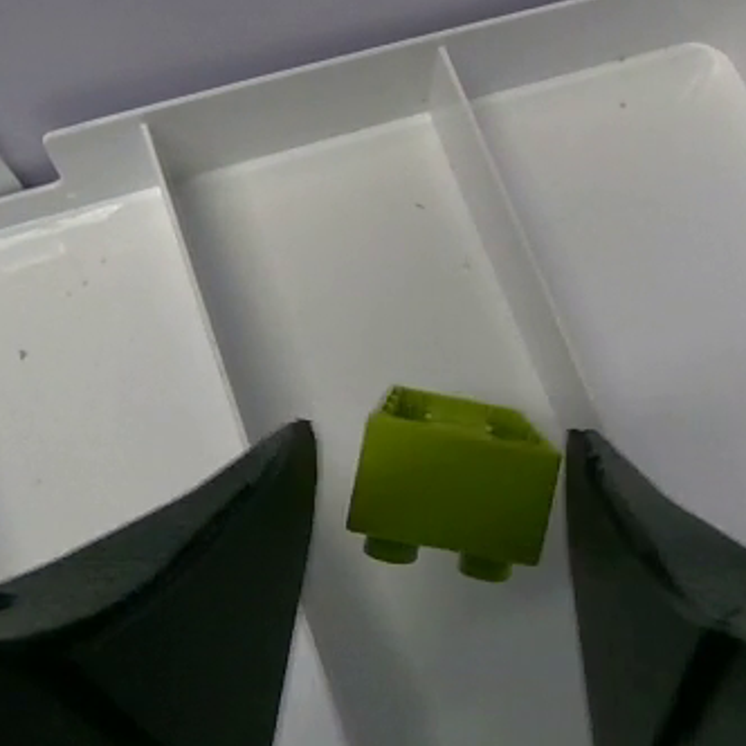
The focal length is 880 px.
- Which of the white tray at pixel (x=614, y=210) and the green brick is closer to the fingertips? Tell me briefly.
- The green brick.
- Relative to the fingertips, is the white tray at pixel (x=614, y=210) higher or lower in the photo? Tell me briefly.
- In the photo, the white tray at pixel (x=614, y=210) appears higher than the fingertips.
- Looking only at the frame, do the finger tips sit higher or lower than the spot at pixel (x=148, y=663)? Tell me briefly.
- In the frame, the finger tips appear higher than the spot at pixel (x=148, y=663).
